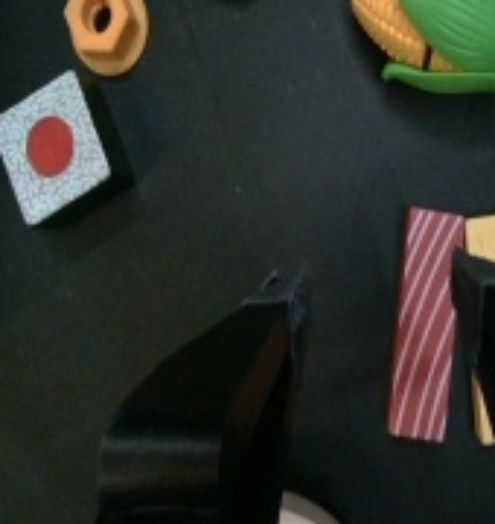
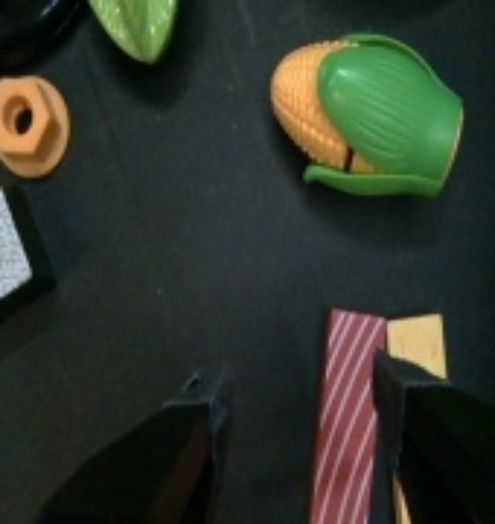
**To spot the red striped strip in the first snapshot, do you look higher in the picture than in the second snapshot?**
Yes

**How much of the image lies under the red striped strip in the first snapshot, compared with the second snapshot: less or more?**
More

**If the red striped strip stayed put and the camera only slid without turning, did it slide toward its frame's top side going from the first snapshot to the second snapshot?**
Yes

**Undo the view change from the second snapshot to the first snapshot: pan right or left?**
Right

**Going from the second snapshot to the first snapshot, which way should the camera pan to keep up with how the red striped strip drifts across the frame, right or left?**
Right

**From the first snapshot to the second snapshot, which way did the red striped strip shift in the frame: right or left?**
Left

